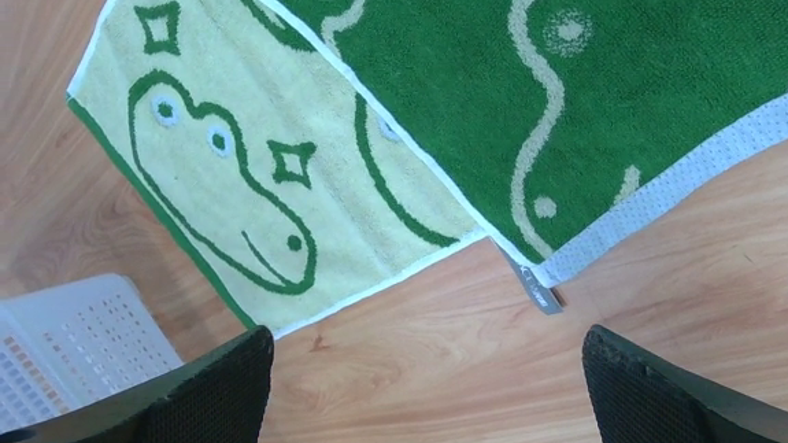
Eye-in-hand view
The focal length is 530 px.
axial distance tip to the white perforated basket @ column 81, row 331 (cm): 15.0
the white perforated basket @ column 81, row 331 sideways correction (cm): left 28.2
